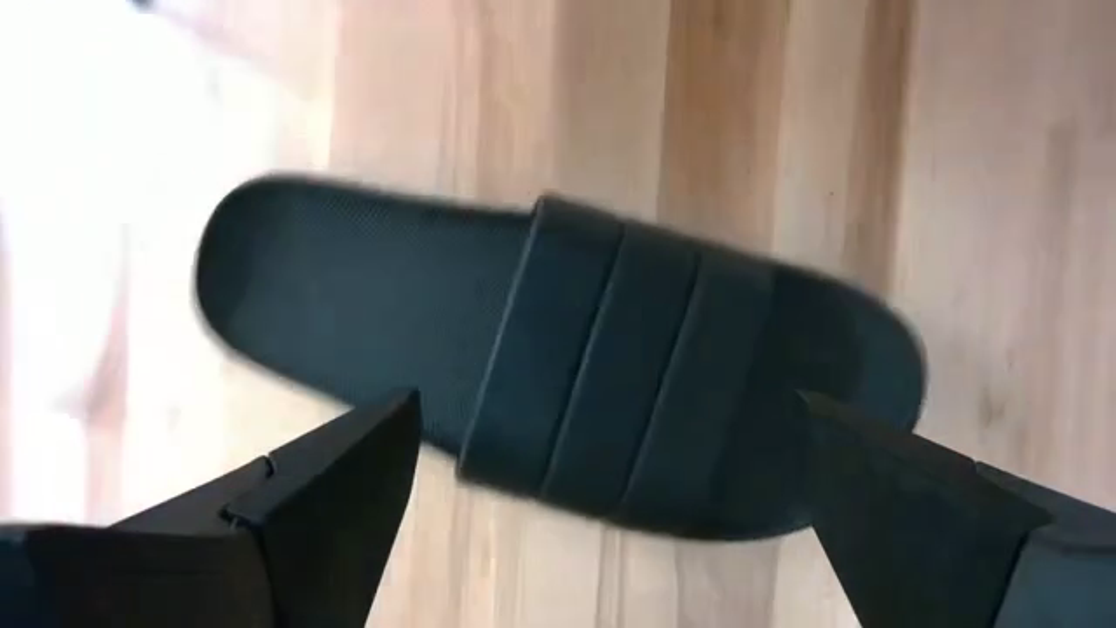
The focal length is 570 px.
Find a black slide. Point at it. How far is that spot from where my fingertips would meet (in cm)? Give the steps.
Where the fingertips would meet: at (613, 417), depth ≈ 11.0 cm
Black slide: at (605, 346), depth ≈ 18.8 cm
Ahead = object depth - fingertip depth = 18.8 - 11.0 = 7.8 cm
Right of the fingertips ≈ 0.5 cm
Down from the fingertips ≈ -1.0 cm
Total distance = sqrt(ahead^2 + right^2 + down^2) = sqrt(7.8^2 + 0.5^2 + (-1.0)^2) = 7.9 cm
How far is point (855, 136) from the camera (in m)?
0.207
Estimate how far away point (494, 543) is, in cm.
23.0
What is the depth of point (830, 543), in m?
0.092
